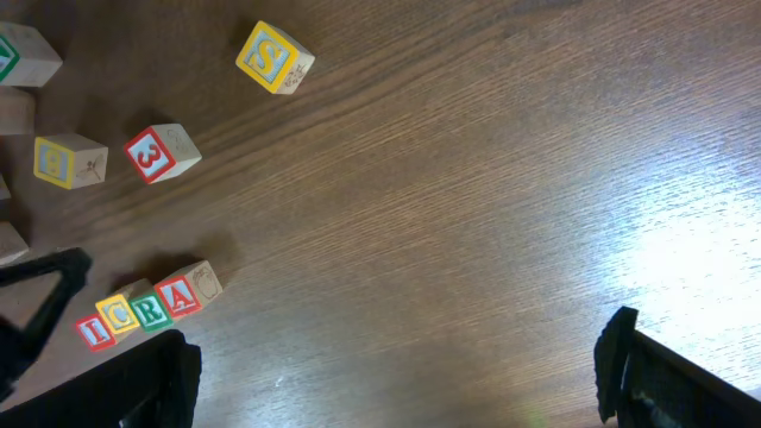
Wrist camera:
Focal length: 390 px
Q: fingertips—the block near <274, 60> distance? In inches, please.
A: About 7.6 inches
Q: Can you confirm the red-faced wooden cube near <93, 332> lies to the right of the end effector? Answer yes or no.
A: No
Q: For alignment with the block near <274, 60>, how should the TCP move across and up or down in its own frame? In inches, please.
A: 2.5 inches to the left; 2.3 inches up
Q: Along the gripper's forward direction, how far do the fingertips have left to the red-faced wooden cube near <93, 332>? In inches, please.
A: About 6.7 inches
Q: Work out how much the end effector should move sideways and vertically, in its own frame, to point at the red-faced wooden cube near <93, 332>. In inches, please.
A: 9.2 inches to the left; 5.8 inches down
